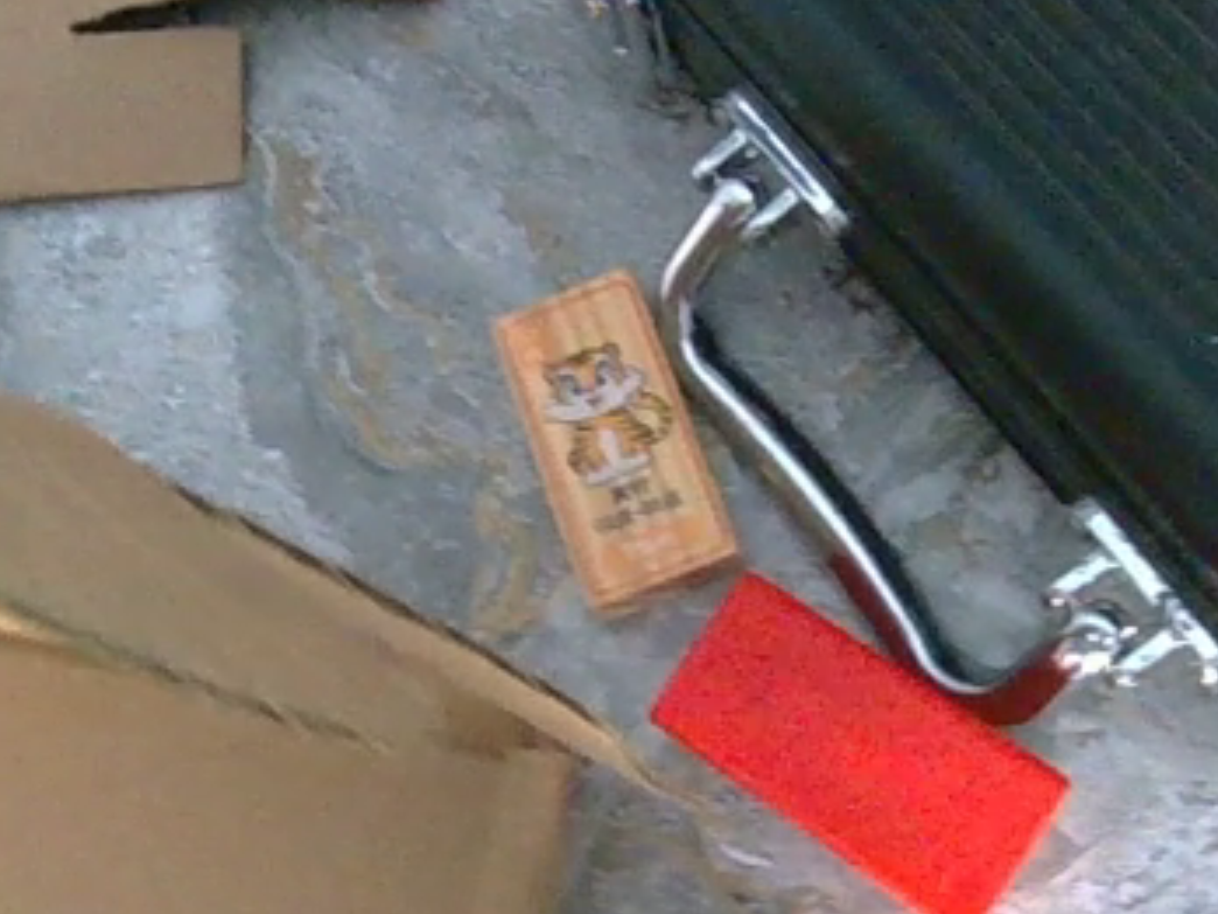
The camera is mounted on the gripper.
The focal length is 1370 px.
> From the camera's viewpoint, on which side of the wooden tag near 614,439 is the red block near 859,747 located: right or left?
Right.
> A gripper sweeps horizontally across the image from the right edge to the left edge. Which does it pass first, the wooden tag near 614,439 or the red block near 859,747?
The red block.
